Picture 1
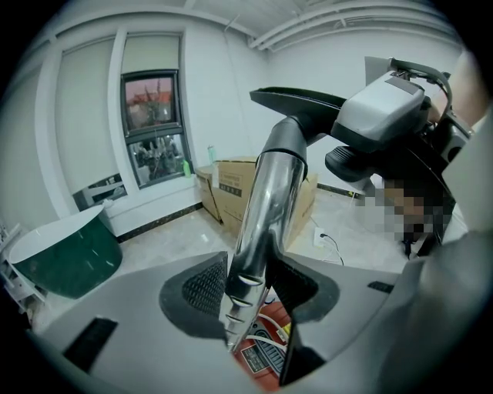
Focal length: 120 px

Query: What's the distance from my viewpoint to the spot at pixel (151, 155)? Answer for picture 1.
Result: 115.6 centimetres.
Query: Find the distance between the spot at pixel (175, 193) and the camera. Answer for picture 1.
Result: 122.9 centimetres.
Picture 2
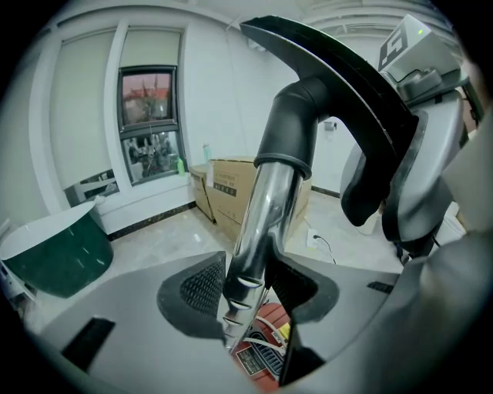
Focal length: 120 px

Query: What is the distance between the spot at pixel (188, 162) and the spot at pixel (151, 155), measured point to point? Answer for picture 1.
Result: 49.8 centimetres.
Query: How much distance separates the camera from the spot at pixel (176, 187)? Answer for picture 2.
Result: 123.4 centimetres.
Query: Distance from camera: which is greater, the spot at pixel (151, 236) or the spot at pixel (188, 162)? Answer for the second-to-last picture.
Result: The spot at pixel (188, 162).
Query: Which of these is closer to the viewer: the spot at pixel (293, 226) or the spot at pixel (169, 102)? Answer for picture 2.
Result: The spot at pixel (293, 226).
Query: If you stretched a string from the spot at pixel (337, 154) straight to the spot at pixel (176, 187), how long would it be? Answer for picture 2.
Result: 213.5 centimetres.
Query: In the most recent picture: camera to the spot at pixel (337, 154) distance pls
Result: 135.7 centimetres.
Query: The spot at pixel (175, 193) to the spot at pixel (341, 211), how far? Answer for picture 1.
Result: 196.8 centimetres.
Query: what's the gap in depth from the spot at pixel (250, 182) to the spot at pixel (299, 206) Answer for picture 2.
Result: 33.6 centimetres.
